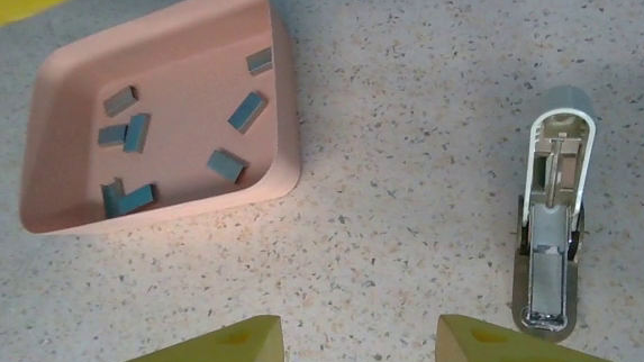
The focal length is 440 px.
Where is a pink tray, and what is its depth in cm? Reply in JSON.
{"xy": [289, 114], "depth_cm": 25.4}
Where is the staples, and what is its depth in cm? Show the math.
Pixel: (247, 110)
Edges: (234, 128), (261, 95)
Size in pixels = sqrt((261 - 234)^2 + (128 - 95)^2) = 43 px
True size: about 2.7 cm
Distance from the camera = focal length * true size / size in pixels = 440 * 2.7 / 43 = 27.6 cm
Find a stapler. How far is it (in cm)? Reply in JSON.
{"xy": [550, 237], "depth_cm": 19.1}
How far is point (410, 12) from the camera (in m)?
0.268
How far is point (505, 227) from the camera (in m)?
0.219
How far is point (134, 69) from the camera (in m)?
0.319
